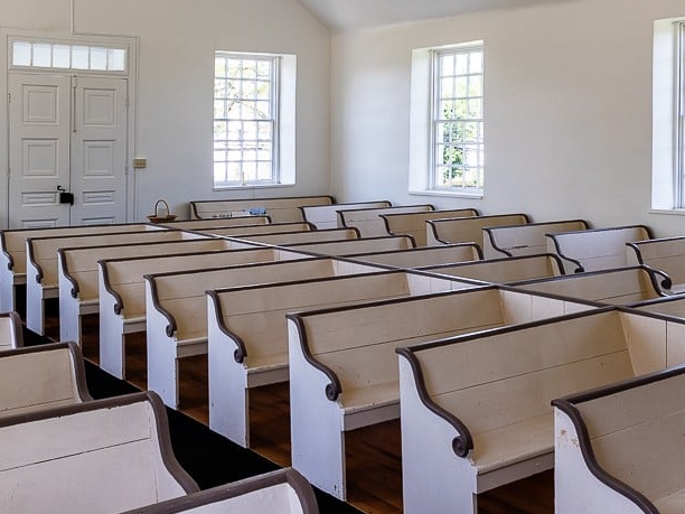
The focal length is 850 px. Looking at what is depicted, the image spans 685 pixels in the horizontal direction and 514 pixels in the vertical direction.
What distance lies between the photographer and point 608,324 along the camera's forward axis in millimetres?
3599

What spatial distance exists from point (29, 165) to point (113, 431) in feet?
23.9

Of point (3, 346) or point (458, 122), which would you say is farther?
point (458, 122)

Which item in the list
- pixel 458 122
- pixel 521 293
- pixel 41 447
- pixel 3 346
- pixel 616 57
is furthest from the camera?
pixel 458 122

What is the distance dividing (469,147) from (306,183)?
2.32m

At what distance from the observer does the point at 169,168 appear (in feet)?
31.9

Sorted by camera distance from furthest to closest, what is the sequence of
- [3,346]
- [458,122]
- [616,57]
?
[458,122], [616,57], [3,346]

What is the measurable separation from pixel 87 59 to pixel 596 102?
533 centimetres

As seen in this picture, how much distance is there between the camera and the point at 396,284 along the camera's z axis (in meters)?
4.75

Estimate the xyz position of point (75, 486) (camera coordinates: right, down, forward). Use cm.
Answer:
(-67, 57, 214)

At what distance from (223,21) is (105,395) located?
6240mm

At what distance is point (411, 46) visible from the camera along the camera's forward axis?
9.69 meters

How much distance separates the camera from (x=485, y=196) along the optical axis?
357 inches

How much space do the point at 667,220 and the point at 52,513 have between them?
654 centimetres

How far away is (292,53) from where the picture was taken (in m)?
10.5

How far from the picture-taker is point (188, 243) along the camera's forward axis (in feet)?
20.3

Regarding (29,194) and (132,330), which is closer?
(132,330)

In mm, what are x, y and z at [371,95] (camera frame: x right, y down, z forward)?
(347, -1973, 10291)

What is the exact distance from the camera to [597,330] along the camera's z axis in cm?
355

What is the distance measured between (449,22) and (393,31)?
876 mm

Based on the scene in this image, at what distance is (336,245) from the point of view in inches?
243

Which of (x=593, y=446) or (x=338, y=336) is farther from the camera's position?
(x=338, y=336)

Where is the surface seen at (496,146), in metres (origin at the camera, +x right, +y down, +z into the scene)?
(1.60, -1.16, 8.86)
